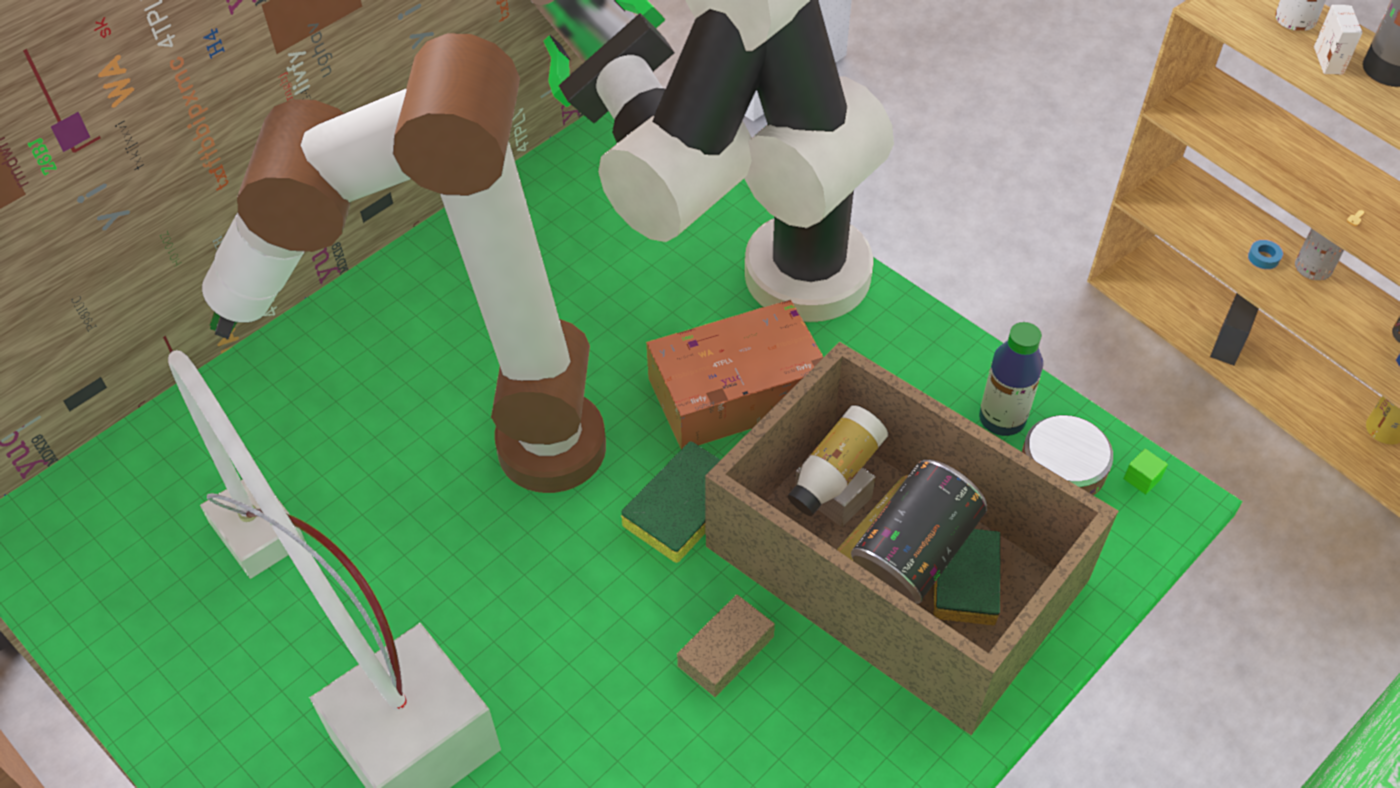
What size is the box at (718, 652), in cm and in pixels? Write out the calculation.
Actual span: about 8.5 cm
Edge pixels: (693, 678), (758, 612)
Span in the image = sqrt((758 - 693)^2 + (678 - 612)^2) = 93 px
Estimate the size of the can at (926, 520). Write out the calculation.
Actual span: about 11.6 cm
Edge pixels: (883, 580), (960, 474)
Span in the image = sqrt((960 - 883)^2 + (580 - 474)^2) = 131 px
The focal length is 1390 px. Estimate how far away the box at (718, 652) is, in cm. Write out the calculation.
Depth = focal length * actual span / span in the image = 1390 * 8.5 / 93 = 127.0 cm
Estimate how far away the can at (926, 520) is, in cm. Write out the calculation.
Depth = focal length * actual span / span in the image = 1390 * 11.6 / 131 = 123.1 cm
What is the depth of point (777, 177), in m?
1.37
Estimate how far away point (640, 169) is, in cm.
131.9
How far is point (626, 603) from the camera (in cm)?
129.4
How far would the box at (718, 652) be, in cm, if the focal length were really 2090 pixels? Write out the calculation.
Depth = focal length * actual span / span in the image = 2090 * 8.5 / 93 = 191.0 cm
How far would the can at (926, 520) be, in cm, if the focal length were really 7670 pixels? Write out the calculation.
Depth = focal length * actual span / span in the image = 7670 * 11.6 / 131 = 679.2 cm
